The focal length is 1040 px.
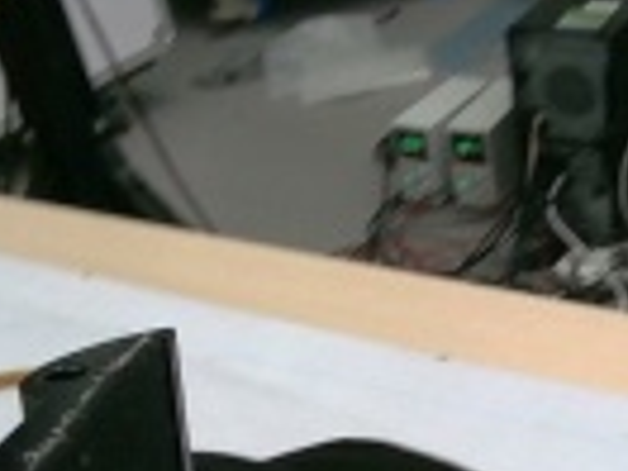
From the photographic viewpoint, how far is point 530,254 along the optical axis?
5.313 ft

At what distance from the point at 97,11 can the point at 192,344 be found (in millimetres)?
1970

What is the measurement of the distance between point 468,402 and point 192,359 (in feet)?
0.41

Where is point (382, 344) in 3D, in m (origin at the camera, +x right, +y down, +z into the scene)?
(0.029, 0.045, 0.425)

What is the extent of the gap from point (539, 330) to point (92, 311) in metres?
0.21

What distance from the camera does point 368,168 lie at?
2075 millimetres

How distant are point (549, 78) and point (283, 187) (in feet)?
2.28

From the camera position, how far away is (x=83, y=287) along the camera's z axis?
0.52 metres

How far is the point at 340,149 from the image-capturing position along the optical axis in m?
2.17

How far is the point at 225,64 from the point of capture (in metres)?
2.72

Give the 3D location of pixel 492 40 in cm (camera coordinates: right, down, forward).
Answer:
(44.2, -47.7, 254.7)

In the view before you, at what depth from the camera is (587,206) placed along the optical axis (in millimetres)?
1603

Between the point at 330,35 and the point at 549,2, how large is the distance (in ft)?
3.90

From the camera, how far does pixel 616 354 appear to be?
39.7 centimetres

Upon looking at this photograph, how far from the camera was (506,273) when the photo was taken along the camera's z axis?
159.0cm

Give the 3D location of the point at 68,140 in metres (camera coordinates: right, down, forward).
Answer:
(-0.315, -0.123, 1.470)

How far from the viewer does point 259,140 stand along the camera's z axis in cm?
229.6

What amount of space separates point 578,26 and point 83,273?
44.59 inches
